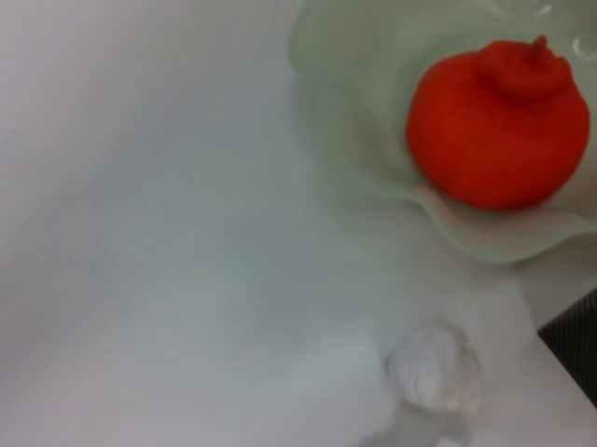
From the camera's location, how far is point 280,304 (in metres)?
0.298

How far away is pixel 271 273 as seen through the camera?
11.96 inches

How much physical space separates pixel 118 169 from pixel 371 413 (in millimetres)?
194

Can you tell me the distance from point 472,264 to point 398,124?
3.54 inches

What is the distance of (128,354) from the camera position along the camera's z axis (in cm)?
29.3

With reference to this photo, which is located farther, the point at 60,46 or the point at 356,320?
the point at 60,46

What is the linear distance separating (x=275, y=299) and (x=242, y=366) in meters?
0.038

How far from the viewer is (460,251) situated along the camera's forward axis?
0.993 ft

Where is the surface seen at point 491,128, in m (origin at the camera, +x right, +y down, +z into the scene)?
(0.087, -0.045, 0.266)

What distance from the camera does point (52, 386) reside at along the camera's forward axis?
0.289 meters

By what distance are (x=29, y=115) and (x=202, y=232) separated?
0.133 metres

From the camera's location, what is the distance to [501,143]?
0.266 m

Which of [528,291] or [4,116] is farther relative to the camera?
[4,116]

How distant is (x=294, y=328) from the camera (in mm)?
294

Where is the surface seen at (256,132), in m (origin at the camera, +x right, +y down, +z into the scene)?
(-0.029, -0.054, 0.331)

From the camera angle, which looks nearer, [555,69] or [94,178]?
[555,69]

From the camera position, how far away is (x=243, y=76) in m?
0.344
